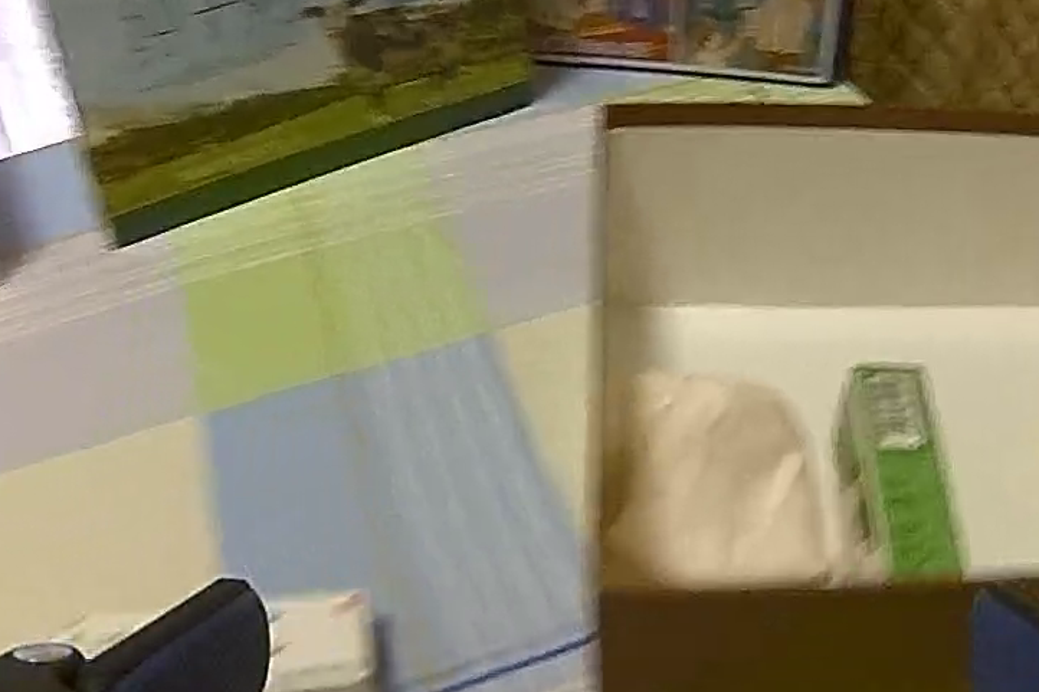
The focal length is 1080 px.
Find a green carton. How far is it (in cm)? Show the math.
Location: (903, 474)
Opposite edges: (842, 486), (945, 464)
Size in pixels = √((945 - 842)² + (486 - 464)²) = 105 px
Real size ≈ 4.0 cm
Distance = focal length · real size / size in pixels = 1080 · 4.0 / 105 = 41.1 cm
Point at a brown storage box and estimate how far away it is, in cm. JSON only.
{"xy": [795, 682], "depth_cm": 31.3}
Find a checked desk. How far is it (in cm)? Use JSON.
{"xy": [75, 423], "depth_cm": 46.8}
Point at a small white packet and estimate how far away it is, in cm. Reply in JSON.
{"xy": [323, 656], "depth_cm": 36.1}
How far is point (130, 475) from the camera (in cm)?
44.8
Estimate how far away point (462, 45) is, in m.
0.610
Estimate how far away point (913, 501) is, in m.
0.378
